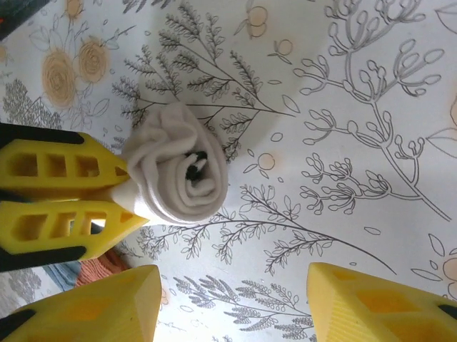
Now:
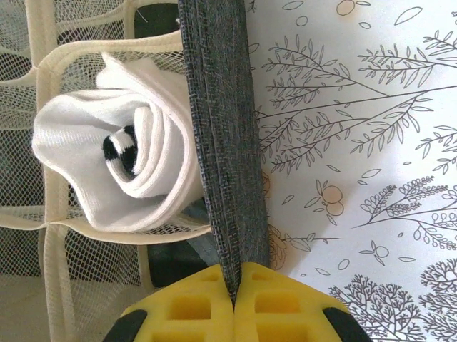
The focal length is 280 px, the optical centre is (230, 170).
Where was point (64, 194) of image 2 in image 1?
out of view
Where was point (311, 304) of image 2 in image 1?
on the gripper
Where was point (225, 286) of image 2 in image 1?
on the gripper
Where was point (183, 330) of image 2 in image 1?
on the gripper
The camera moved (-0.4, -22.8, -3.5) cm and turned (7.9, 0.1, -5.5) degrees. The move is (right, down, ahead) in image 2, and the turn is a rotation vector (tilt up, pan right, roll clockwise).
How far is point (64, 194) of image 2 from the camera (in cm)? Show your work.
Match in image 1: out of view, so can't triangulate
Depth by eye ≈ 11.6 cm
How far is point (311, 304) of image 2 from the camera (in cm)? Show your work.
Match in image 1: it moves with the camera, so can't triangulate
Depth by eye ≈ 6.4 cm
